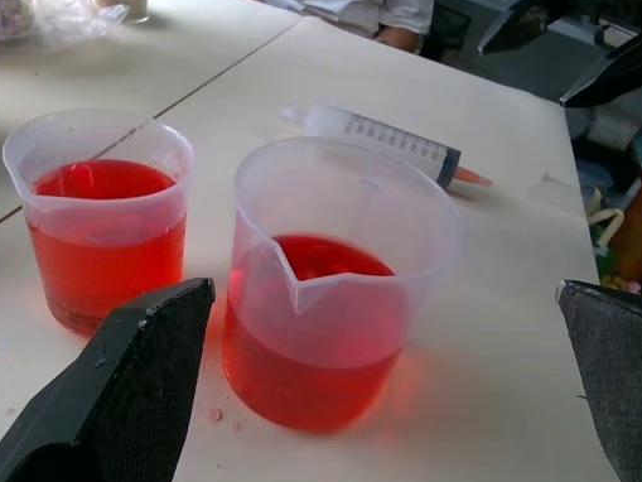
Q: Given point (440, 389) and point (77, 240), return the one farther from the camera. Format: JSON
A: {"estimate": "point (440, 389)"}
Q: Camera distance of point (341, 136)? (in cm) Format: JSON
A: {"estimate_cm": 38.6}
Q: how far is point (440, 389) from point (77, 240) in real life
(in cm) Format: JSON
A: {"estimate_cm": 19.1}
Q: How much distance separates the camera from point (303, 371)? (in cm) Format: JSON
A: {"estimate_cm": 20.4}
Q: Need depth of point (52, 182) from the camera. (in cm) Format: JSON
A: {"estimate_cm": 22.7}
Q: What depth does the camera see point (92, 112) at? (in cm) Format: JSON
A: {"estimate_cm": 23.4}
